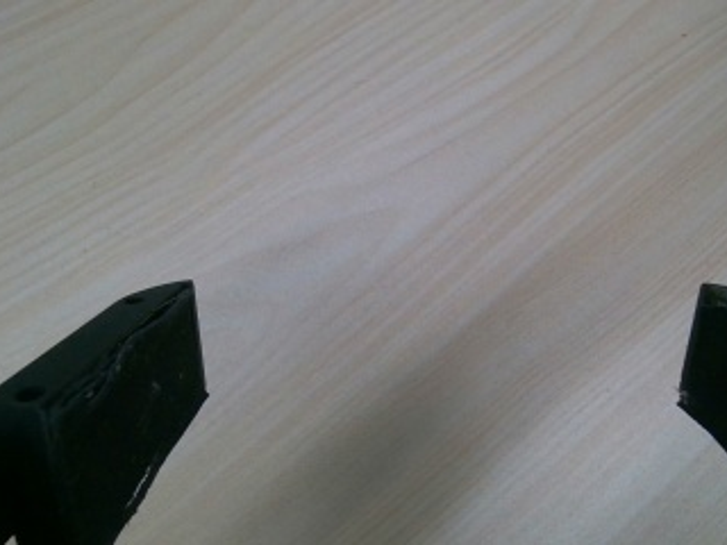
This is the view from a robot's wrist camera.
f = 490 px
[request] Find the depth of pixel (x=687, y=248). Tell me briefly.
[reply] 180 millimetres or so.
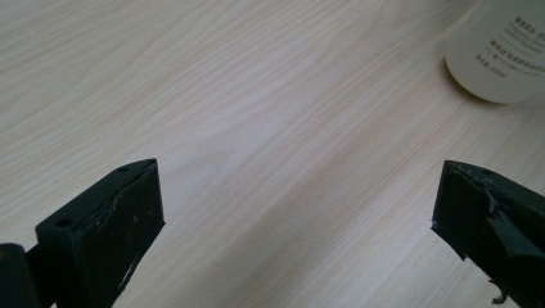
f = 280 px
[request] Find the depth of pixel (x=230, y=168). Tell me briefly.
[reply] 197 millimetres or so.
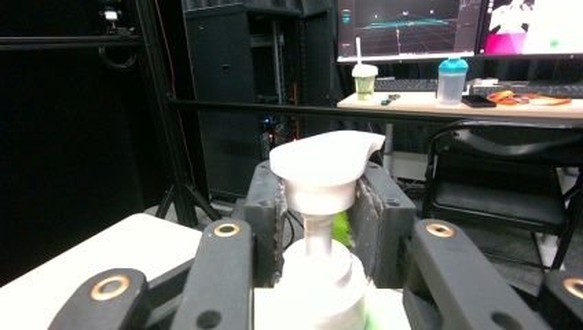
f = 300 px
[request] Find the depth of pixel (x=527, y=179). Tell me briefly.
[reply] 1057 millimetres or so.
